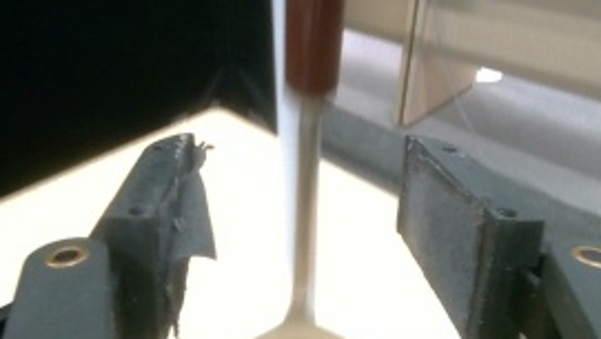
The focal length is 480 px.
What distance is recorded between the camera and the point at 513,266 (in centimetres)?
7.7

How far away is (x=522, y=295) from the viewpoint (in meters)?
0.077

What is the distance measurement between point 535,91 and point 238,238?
1958mm

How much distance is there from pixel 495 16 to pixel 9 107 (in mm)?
1336

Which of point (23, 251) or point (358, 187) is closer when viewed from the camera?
point (23, 251)

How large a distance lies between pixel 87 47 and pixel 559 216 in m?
1.359

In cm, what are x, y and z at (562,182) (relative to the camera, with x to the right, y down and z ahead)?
(82.8, 3.9, 162.3)

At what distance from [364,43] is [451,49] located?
2.626 feet

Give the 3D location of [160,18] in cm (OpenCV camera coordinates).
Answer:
(-31.5, -34.0, 104.2)

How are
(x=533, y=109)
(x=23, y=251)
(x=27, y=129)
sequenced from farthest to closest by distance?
(x=533, y=109), (x=27, y=129), (x=23, y=251)

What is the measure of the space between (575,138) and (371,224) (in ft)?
5.200

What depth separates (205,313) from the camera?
17.90 inches

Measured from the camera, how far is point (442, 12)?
1.573m

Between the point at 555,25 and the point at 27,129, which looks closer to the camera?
the point at 27,129

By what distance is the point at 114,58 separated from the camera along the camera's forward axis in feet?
3.240

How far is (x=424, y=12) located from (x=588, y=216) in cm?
78.5

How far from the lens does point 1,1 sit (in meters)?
0.773

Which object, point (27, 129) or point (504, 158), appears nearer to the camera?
point (27, 129)

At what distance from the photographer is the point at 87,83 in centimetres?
96.2

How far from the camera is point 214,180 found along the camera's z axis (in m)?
0.621

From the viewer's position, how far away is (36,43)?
849 mm

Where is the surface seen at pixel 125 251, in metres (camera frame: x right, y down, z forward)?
(-0.026, 0.012, 0.069)

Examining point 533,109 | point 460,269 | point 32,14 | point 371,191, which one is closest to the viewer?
point 460,269
